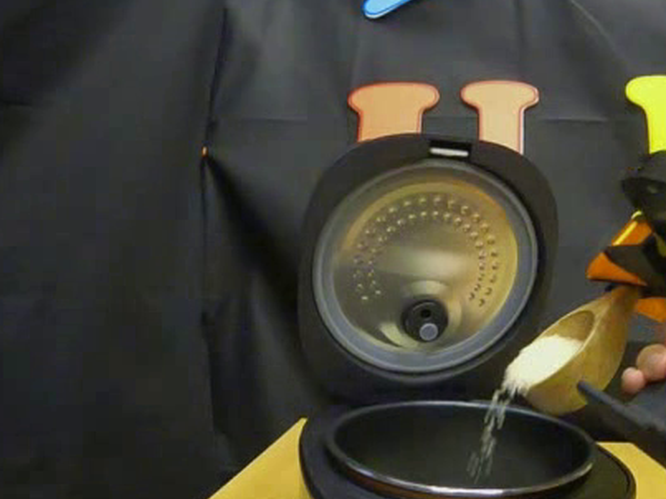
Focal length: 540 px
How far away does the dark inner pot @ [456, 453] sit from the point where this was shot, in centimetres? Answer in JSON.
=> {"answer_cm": 36.7}
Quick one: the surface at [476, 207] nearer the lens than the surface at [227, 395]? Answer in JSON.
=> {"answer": true}
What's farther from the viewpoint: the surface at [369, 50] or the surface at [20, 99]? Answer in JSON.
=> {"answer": "surface at [369, 50]"}
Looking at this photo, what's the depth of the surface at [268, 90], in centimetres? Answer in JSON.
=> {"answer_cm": 91.8}
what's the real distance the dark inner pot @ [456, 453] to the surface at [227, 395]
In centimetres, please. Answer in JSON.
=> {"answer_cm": 61.5}
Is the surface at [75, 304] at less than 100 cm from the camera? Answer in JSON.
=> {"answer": true}
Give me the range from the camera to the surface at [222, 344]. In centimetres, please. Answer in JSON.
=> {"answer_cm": 90.0}
